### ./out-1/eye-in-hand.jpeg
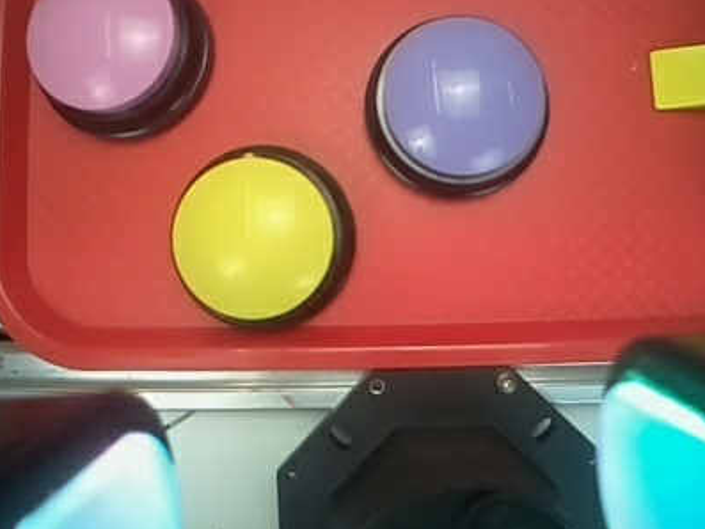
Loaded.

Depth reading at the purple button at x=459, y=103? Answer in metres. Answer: 0.253 metres
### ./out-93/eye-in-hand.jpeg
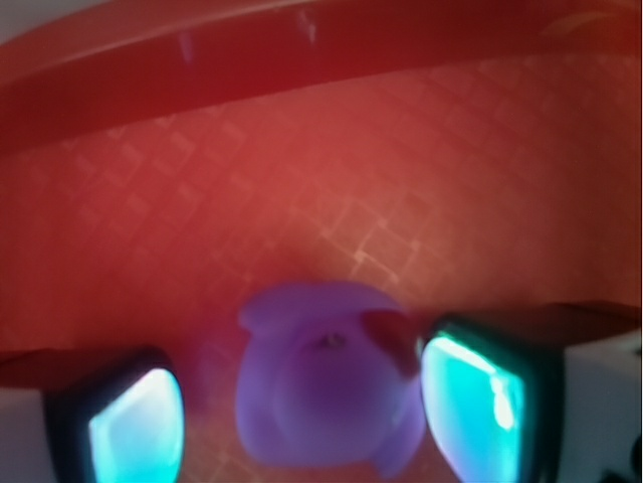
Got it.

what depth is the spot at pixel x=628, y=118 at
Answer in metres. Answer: 0.070 metres
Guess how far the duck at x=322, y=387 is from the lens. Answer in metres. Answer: 0.063 metres
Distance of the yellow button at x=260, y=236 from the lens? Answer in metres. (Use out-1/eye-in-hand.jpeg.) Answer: 0.252 metres
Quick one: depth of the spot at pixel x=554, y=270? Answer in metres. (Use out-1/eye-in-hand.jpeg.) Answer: 0.284 metres
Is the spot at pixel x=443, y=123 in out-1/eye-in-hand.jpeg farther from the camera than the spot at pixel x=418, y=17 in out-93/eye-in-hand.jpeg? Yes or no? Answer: yes
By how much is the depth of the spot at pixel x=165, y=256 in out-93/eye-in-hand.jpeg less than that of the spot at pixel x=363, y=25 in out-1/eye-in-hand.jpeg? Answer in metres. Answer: 0.215 metres
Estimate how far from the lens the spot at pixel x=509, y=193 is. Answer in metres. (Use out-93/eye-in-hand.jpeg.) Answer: 0.070 metres
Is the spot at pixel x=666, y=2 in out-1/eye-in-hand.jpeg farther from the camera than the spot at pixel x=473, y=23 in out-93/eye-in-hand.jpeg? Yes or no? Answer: yes
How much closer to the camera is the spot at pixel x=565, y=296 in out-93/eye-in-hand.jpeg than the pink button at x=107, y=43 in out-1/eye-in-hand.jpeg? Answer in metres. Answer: 0.191 metres
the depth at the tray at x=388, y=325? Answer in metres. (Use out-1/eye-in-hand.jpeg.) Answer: 0.288 metres
